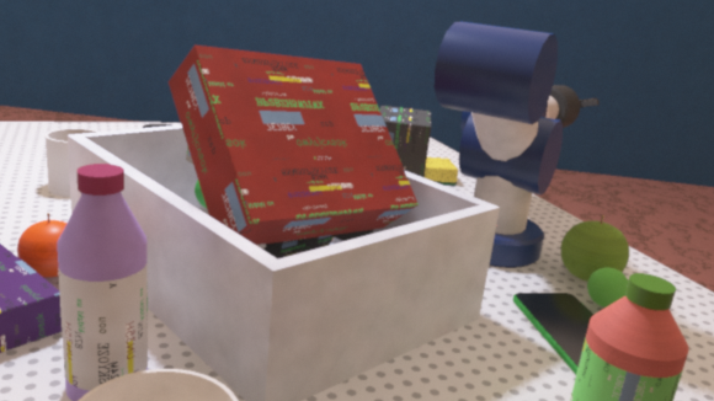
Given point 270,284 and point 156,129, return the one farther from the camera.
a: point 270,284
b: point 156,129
b
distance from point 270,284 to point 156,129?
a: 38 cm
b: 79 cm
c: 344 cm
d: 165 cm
a
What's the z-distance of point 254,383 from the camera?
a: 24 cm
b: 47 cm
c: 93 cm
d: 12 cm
b
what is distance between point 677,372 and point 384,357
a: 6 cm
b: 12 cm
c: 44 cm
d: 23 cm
d
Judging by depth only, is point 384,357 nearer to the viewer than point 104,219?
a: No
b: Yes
a
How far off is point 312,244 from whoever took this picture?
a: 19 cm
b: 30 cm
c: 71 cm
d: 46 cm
c
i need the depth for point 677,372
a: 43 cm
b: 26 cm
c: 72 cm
a
